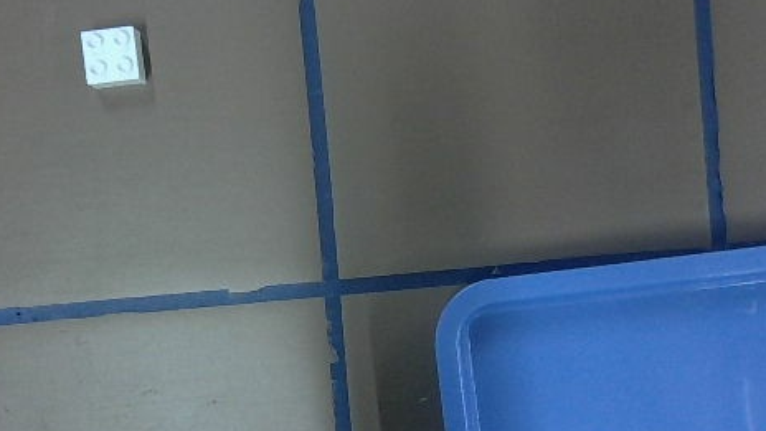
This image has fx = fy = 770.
Determine whether the white block @ (111, 50) is narrower than 5 cm.
=> yes
Measure the white block @ (111, 50) to the blue tray @ (677, 369), straight line. A rough figure will do.
=> 40 cm
